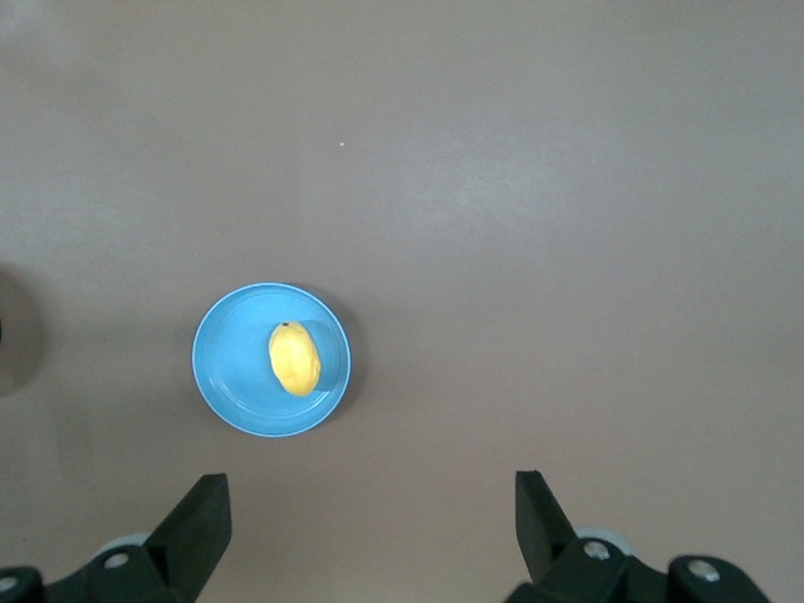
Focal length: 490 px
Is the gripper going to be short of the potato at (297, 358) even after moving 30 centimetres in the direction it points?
Yes.
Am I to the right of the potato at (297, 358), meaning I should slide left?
Yes.
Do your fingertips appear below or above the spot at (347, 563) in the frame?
Above.
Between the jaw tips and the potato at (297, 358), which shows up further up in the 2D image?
The potato at (297, 358).
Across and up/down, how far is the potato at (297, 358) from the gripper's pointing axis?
Left: 11.0 centimetres and down: 5.0 centimetres.
